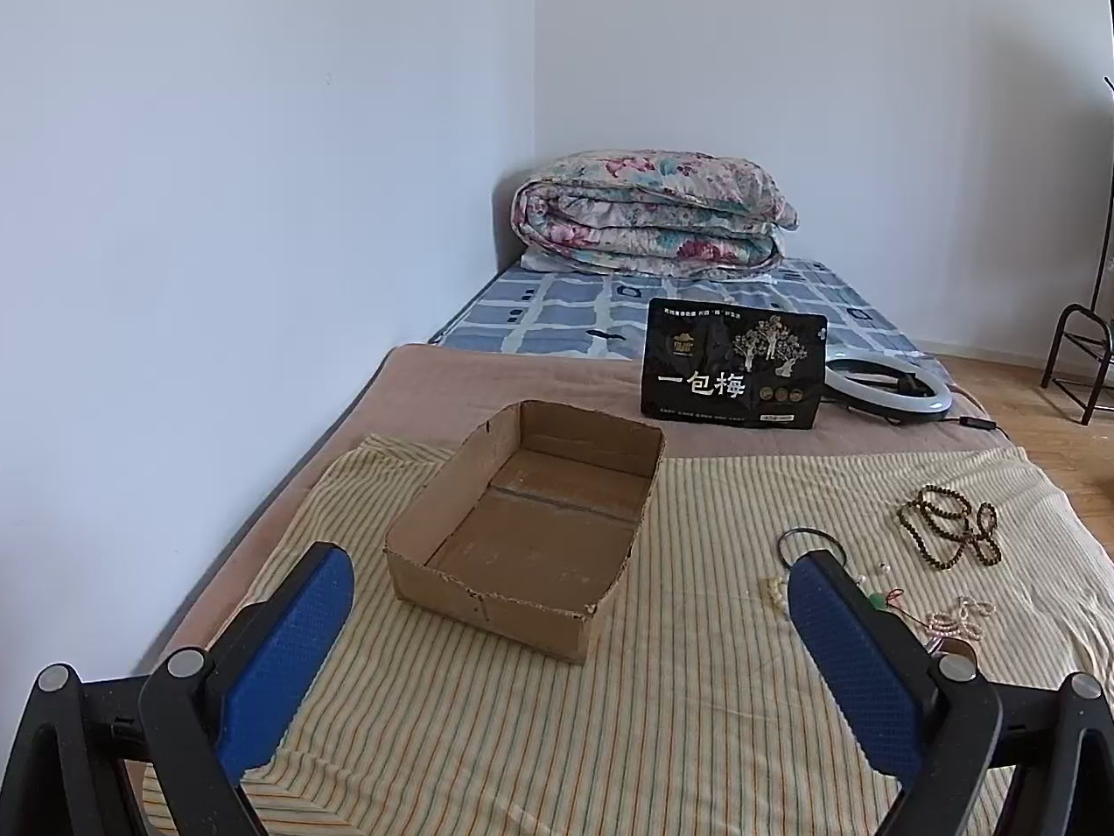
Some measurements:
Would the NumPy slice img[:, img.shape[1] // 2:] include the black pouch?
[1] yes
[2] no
1

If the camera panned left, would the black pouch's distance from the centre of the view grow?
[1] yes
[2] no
1

